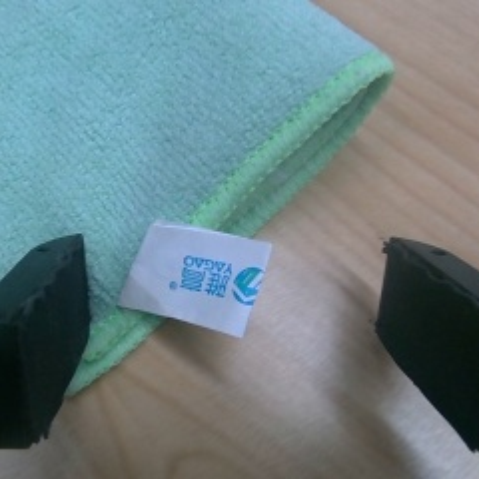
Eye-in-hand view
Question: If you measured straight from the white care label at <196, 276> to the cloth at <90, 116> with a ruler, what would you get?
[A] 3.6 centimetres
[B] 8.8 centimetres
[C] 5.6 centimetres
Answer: C

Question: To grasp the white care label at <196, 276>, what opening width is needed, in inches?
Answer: 1.0 inches.

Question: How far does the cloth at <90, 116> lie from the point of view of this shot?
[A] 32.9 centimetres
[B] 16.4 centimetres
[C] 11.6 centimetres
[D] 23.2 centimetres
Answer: C

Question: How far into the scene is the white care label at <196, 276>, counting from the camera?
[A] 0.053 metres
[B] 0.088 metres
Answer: B

